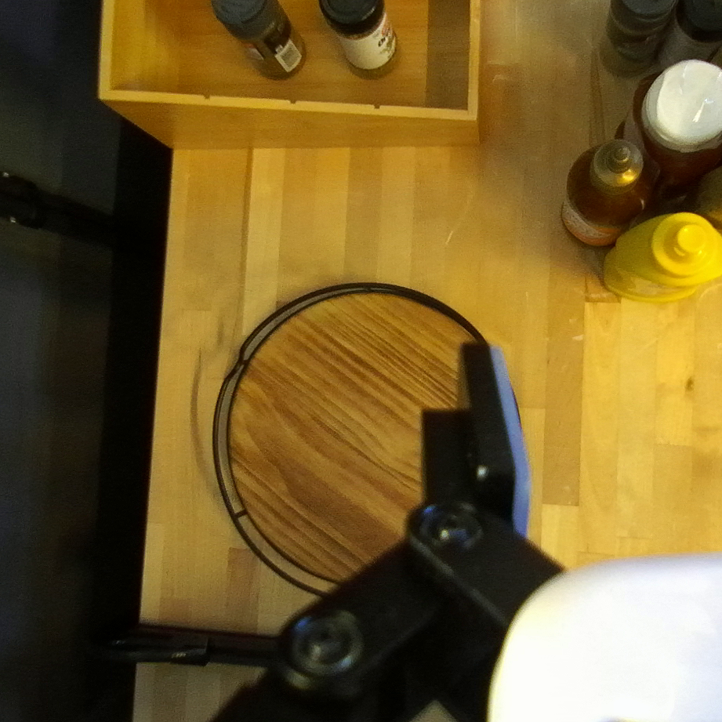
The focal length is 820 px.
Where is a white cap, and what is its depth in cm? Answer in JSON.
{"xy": [692, 97], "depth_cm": 51.1}
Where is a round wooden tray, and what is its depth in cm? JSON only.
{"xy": [347, 364], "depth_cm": 65.4}
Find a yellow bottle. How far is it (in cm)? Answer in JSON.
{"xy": [666, 255], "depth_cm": 51.7}
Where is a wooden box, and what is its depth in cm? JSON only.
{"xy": [384, 111], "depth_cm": 60.0}
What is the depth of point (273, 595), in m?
0.67
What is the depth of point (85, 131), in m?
0.88
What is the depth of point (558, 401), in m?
0.65
